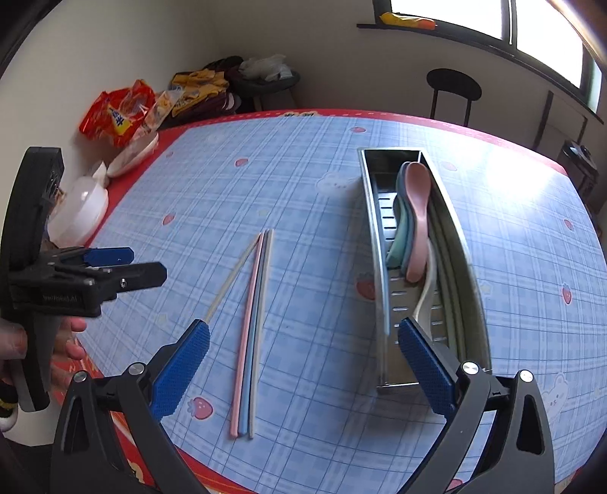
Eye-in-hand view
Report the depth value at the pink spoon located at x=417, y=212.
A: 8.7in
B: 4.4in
A
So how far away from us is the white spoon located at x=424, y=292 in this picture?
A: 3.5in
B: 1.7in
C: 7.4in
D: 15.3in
C
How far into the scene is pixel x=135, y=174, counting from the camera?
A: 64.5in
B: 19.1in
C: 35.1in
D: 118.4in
B
